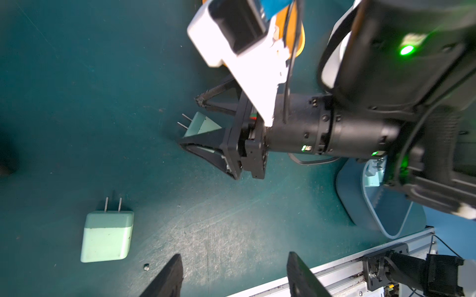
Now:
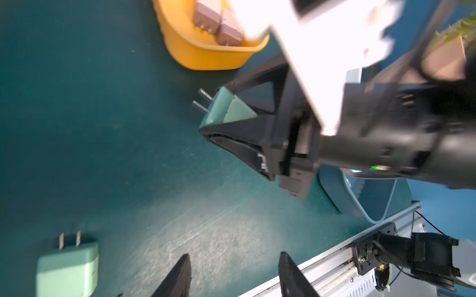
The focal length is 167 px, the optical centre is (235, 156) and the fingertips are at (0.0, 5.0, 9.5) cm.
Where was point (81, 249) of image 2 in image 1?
[122, 214]
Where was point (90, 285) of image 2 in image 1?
[126, 248]
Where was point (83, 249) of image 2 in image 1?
[123, 214]
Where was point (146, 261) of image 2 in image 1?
[172, 237]
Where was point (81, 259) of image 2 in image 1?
[122, 222]
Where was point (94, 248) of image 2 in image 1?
[132, 216]
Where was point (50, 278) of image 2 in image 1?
[95, 233]
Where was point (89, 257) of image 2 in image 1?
[128, 222]
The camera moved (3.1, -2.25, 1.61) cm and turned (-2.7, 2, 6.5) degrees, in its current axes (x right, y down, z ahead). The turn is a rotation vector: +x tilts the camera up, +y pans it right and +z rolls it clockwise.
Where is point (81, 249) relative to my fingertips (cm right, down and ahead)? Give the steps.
Same point in image 1: (122, 214)
Lens distortion: small
Corrected for the turn = (122, 214) rotated by (2.7, -2, -6.5) degrees = (122, 219)
Disparity in x = 122 - 81 = 41 px
Pixels from centre = 122 - 235 = -113 px
Depth = (focal length · move right - pixels from centre · move ahead) / disparity = (167 · 3.1 - (-113) · 1.61) / 41 = (517.7 - (-181.93)) / 41 = 699.63 / 41 = 17.1 cm
Right of the camera ≈ -15.9 cm
Down from the camera ≈ 9.0 cm
Offset = (right, down, depth) - fingertips = (-15.9, 9.0, 17.1) - (0.0, 5.0, 9.5) = (-15.9, 4.0, 7.6) cm
Would closing now pinch that exact spot? no
